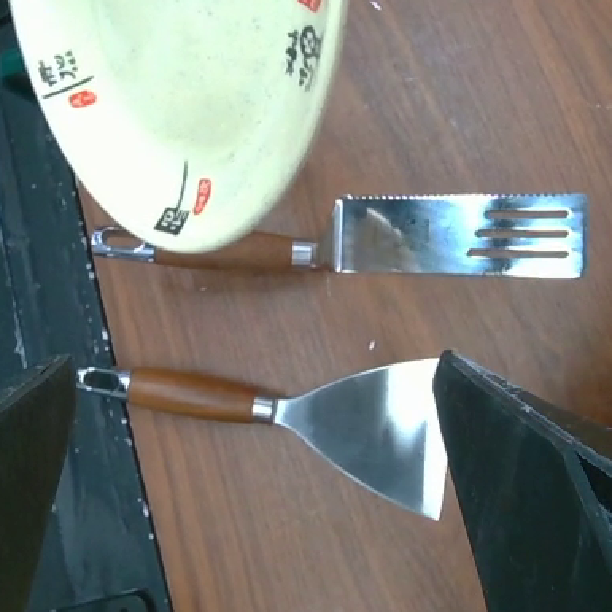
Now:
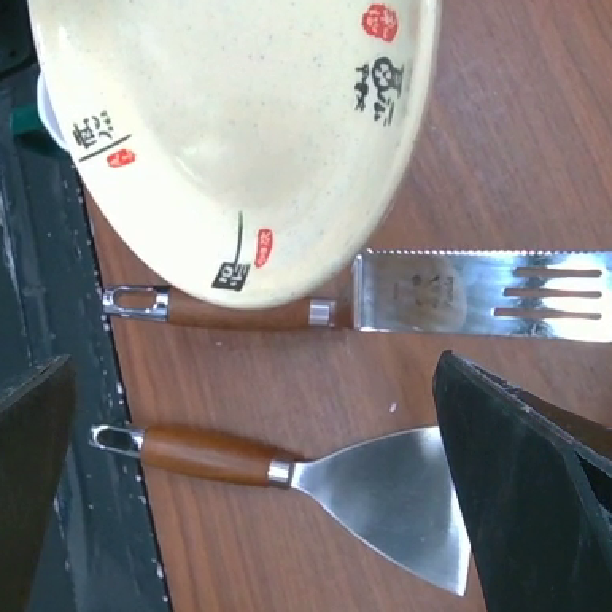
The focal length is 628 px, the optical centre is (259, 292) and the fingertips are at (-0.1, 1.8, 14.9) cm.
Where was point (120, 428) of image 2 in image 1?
[106, 369]
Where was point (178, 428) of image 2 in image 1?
[163, 369]
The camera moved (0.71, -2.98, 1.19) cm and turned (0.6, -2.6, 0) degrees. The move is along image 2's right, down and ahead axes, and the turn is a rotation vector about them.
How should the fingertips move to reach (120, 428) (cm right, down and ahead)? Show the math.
In image 1: (106, 369)
Lens distortion: small
Without the rotation = (106, 369) rotated by (-0.6, 2.6, 0) degrees = (136, 375)
Disparity in y = 375 − 428 = -53 px
Pixels from centre = 375 − 292 = 83 px
Depth = (focal length × move down − pixels from centre × move ahead) / disparity = (628 × (-2.98) − 83 × 1.19) / (-53) = (-1871.44 − 98.77) / (-53) = -1970.21 / (-53) = 37.2 cm
Right of the camera = (x − centre x) × depth / focal length = (120 − 259) × 37.2 / 628 = -8.2 cm
Down from the camera = (y − centre y) × depth / focal length = (428 − 292) × 37.2 / 628 = 8.1 cm
From the fingertips = (right, down, depth) − fingertips = (-8.2, 8.1, 37.2) − (-0.1, 1.8, 14.9) = (-8.1, 6.3, 22.3) cm
Would closing now pinch that exact spot? no
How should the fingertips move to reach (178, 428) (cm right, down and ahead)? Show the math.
In image 1: (163, 369)
Lens distortion: small
Without the rotation = (163, 369) rotated by (-0.6, 2.6, 0) degrees = (192, 375)
Disparity in y = 375 − 428 = -53 px
Pixels from centre = 375 − 292 = 83 px
Depth = (focal length × move down − pixels from centre × move ahead) / disparity = (628 × (-2.98) − 83 × 1.19) / (-53) = (-1871.44 − 98.77) / (-53) = -1970.21 / (-53) = 37.2 cm
Right of the camera = (x − centre x) × depth / focal length = (178 − 259) × 37.2 / 628 = -4.8 cm
Down from the camera = (y − centre y) × depth / focal length = (428 − 292) × 37.2 / 628 = 8.1 cm
From the fingertips = (right, down, depth) − fingertips = (-4.8, 8.1, 37.2) − (-0.1, 1.8, 14.9) = (-4.7, 6.3, 22.3) cm
Would closing now pinch that exact spot? no
